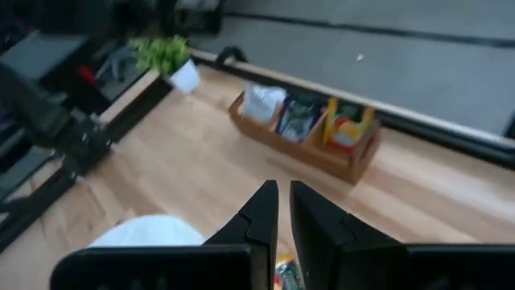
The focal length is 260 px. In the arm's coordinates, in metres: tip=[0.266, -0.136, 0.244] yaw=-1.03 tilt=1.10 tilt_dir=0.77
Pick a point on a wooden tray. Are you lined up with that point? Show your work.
Wooden tray: pixel (344, 164)
Spot straight below the gripper: below the picture
Gap right in the picture ≈ 0.012 m
Gap up in the picture ≈ 0.141 m
Picture right, in the arm's axes = (cos(yaw), sin(yaw)) = (cos(-1.03), sin(-1.03)) = (0.515, -0.857)
Picture up, in the arm's axes = (-sin(yaw), cos(yaw)) = (0.857, 0.515)
Move = gap right · picture right + gap up · picture up = 0.012 · (0.515, -0.857) + 0.141 · (0.857, 0.515) = (0.127, 0.062) m
Target = tip + move = (0.266, -0.136) + (0.127, 0.062) = (0.393, -0.074) m
Length of the move = √(0.127² + 0.062²) = 0.141 m
Lined up (within 0.02 m)? 0.141 ≥ 0.02, so no
